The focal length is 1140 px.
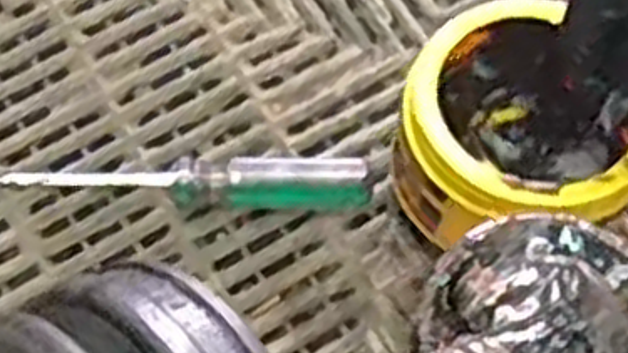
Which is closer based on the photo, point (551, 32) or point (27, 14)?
point (551, 32)

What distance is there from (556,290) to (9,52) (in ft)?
0.97

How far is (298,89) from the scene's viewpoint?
53.6 centimetres

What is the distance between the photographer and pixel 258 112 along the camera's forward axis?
52.8cm

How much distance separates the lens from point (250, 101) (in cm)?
52.9

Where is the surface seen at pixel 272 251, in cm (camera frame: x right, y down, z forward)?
(-1.9, 3.4, 51.1)

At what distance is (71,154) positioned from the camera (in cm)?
51.6

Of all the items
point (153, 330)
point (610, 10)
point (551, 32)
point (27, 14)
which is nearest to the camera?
point (153, 330)

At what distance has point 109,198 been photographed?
1.681 ft

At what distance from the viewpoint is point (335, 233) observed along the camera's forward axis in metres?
0.52

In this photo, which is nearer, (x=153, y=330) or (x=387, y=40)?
(x=153, y=330)

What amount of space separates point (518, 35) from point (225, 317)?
31.4cm

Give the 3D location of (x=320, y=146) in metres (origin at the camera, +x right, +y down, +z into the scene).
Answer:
(0.003, -0.014, 0.534)

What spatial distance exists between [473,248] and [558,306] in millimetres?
35

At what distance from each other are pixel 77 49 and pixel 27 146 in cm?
5.2

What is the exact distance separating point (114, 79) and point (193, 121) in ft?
0.14

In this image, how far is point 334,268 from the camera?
1.676 feet

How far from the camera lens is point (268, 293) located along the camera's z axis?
50.5cm

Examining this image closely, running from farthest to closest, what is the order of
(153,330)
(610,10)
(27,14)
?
1. (27,14)
2. (610,10)
3. (153,330)

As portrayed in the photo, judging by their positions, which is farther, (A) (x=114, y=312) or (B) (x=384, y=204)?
(B) (x=384, y=204)

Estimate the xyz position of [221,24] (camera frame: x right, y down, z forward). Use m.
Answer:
(-0.044, -0.073, 0.539)

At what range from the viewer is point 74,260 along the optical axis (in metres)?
0.50
